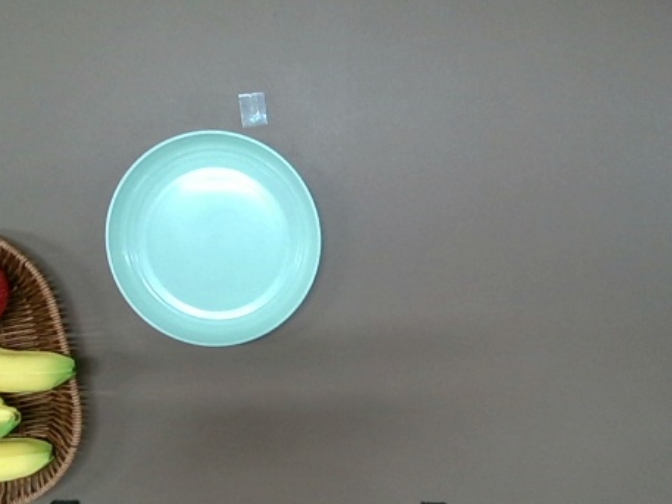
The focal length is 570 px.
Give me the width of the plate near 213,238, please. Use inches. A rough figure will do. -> about 8 in
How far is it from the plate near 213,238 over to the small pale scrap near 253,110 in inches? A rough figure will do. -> about 5 in
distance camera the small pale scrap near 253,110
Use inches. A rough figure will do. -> about 21 in
